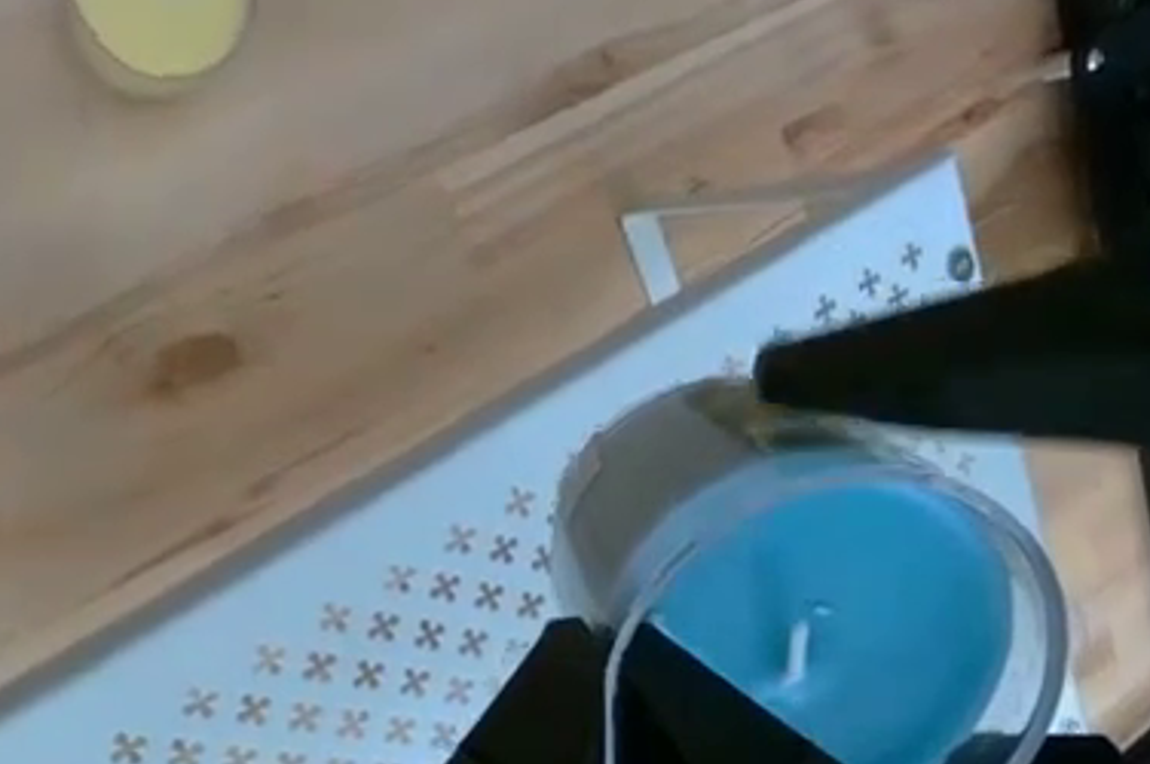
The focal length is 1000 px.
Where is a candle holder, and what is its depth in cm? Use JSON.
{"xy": [766, 536], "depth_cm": 11.1}
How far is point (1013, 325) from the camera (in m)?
0.104
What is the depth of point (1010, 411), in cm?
10.1
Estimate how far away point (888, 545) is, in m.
0.112
